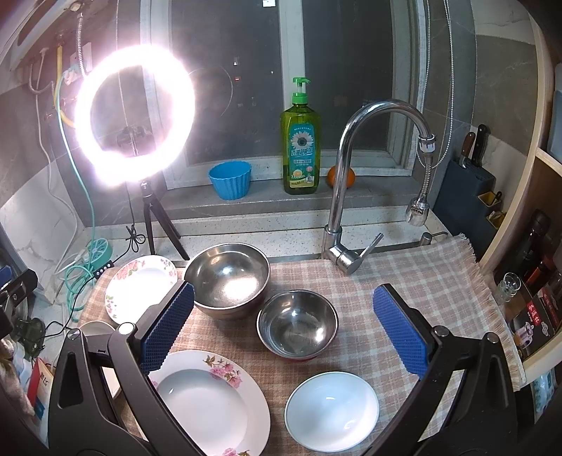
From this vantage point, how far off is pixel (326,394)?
204 mm
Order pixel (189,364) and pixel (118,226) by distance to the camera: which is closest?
Pixel (189,364)
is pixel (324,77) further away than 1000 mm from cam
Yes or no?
No
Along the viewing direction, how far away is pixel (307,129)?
432 mm
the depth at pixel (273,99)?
500 mm
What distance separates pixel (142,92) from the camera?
401 mm
